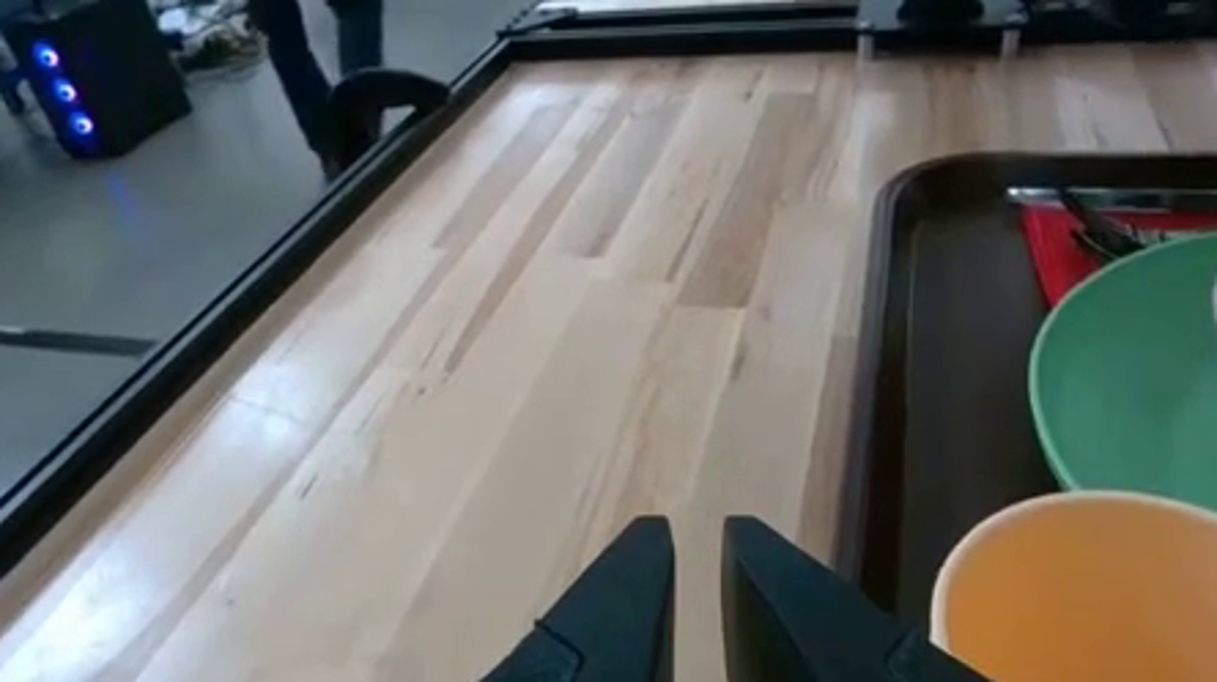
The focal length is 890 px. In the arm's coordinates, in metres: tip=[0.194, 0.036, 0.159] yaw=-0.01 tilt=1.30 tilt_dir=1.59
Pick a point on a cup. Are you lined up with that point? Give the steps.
Cup: pixel (1122, 603)
Going straight down, the gripper lands: below the picture
Error right in the picture ≈ 0.103 m
Error up in the picture ≈ 0.073 m
Picture right, in the arm's axes = (cos(yaw), sin(yaw)) = (cos(-0.01), sin(-0.01)) = (1.000, -0.010)
Picture up, in the arm's axes = (-sin(yaw), cos(yaw)) = (0.010, 1.000)
Move = error right * picture right + error up * picture up = 0.103 * (1.000, -0.010) + 0.073 * (0.010, 1.000) = (0.104, 0.072) m
Goal = tip + move = (0.194, 0.036) + (0.104, 0.072) = (0.298, 0.108) m
Distance to move = sqrt(0.104^2 + 0.072^2) = 0.126 m
Lined up (within 0.02 m)? 0.126 >= 0.02, so no
